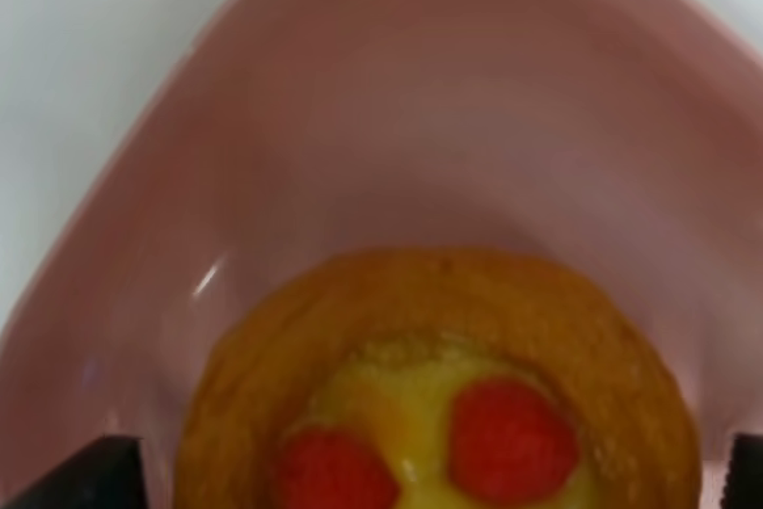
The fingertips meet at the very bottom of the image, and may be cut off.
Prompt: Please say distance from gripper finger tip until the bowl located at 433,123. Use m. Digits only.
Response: 0.062

